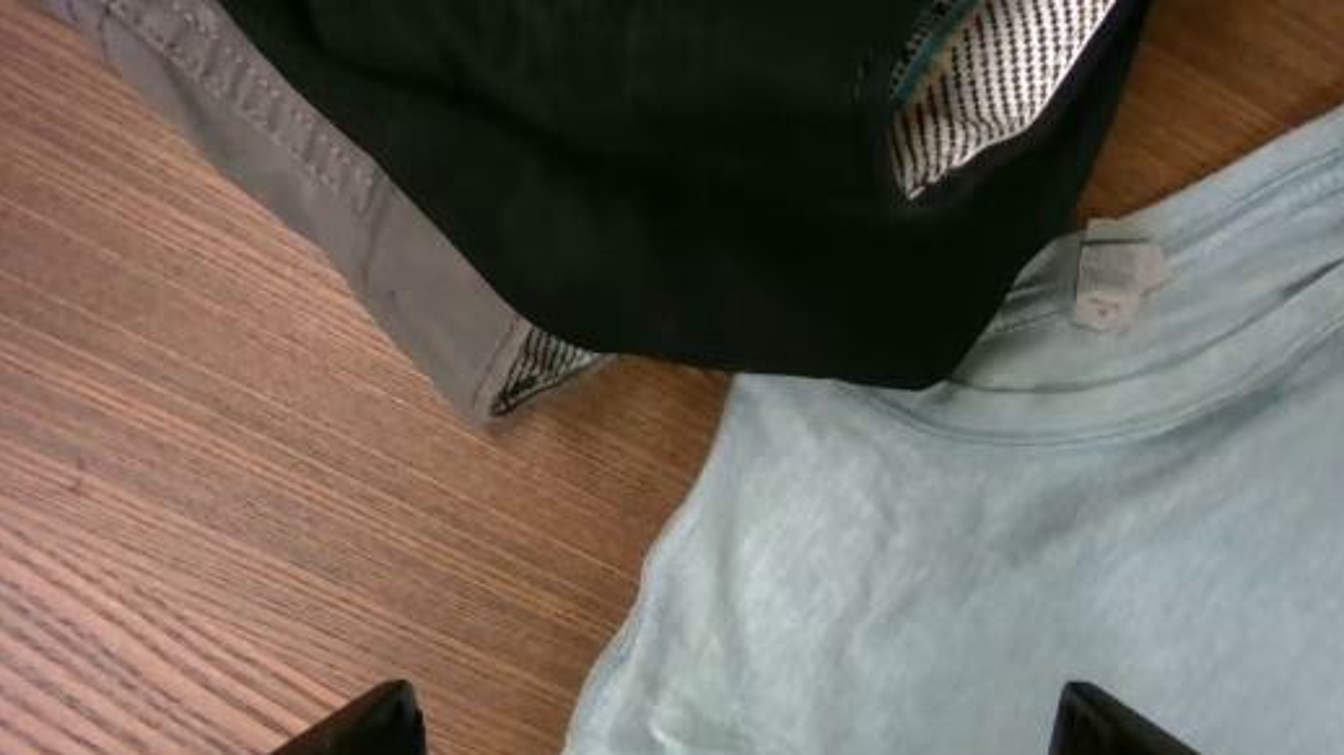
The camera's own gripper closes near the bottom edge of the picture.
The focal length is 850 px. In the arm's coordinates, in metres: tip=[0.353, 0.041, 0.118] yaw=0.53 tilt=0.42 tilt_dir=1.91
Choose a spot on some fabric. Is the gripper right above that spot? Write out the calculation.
Fabric: at (1220, 515)
Where the gripper would land: (699, 532)
Error right in the picture ≈ 0.149 m
Error up in the picture ≈ 0.003 m
Picture right, in the arm's axes = (cos(yaw), sin(yaw)) = (cos(0.53), sin(0.53)) = (0.863, 0.506)
Picture up, in the arm's axes = (-sin(yaw), cos(yaw)) = (-0.506, 0.863)
Move = error right * picture right + error up * picture up = 0.149 * (0.863, 0.506) + 0.003 * (-0.506, 0.863) = (0.127, 0.078) m
Goal = tip + move = (0.353, 0.041) + (0.127, 0.078) = (0.480, 0.119) m
Length of the move = sqrt(0.127^2 + 0.078^2) = 0.149 m
Lined up (within 0.02 m)? 0.149 >= 0.02, so no
